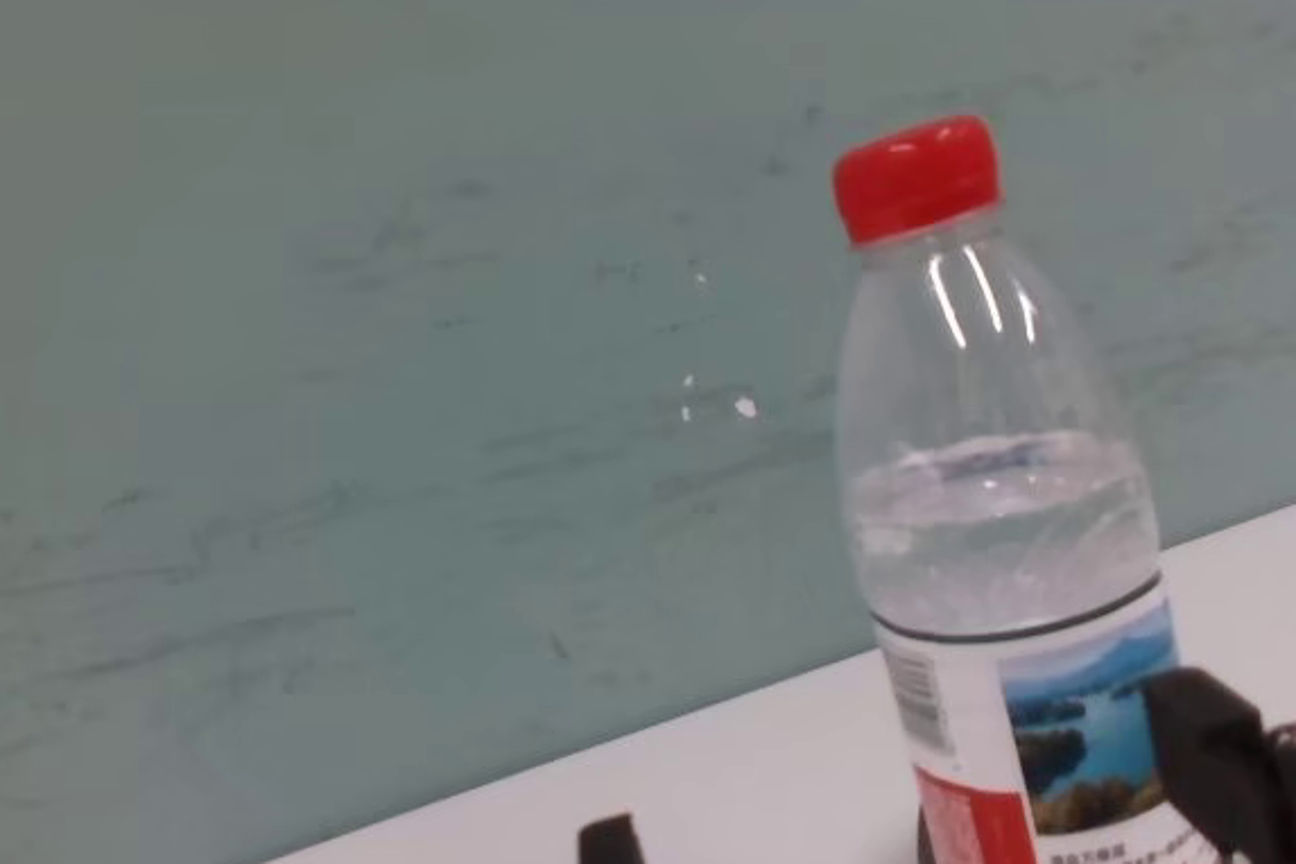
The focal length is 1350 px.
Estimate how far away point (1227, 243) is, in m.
0.611
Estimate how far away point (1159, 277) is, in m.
0.607
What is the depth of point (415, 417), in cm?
55.0
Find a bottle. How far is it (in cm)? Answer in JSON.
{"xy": [996, 489], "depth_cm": 27.7}
